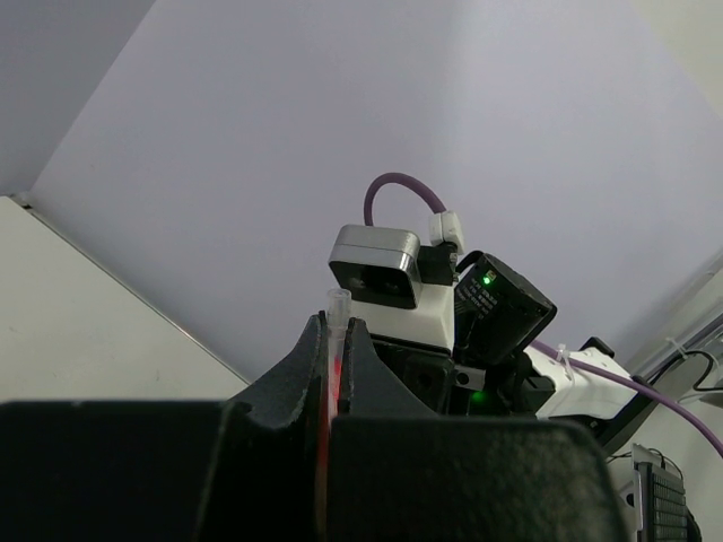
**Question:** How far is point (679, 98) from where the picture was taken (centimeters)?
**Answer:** 70.5 centimeters.

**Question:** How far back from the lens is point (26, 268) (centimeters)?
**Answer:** 60.4 centimeters.

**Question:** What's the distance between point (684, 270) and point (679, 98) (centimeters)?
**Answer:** 29.4 centimeters.

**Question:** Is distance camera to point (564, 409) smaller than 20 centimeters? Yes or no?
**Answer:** No.

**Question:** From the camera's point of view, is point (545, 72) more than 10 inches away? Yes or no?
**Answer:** Yes.

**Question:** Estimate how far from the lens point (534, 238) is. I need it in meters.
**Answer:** 0.766 meters.

